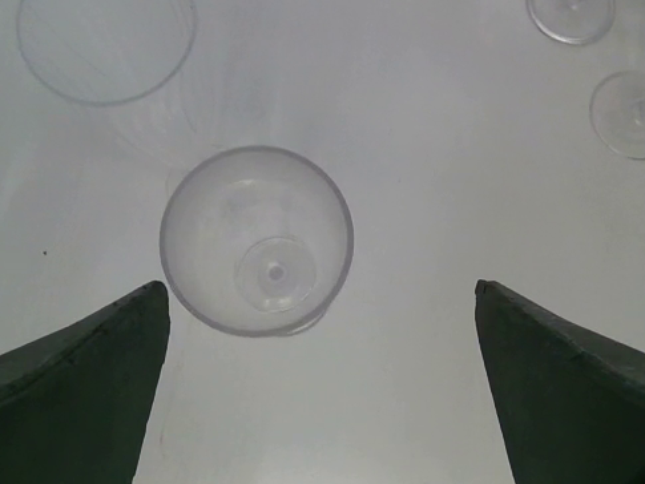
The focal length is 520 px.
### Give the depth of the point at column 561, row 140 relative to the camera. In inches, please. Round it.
Approximately 15 in.

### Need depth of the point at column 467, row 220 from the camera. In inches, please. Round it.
The point at column 467, row 220 sits about 14 in away.

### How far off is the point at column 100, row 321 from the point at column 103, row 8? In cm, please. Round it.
They're about 11 cm apart.

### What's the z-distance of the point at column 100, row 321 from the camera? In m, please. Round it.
0.11 m or so.

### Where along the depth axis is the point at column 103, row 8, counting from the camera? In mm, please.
Depth: 167 mm.

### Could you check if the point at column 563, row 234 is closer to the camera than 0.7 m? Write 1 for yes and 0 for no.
1

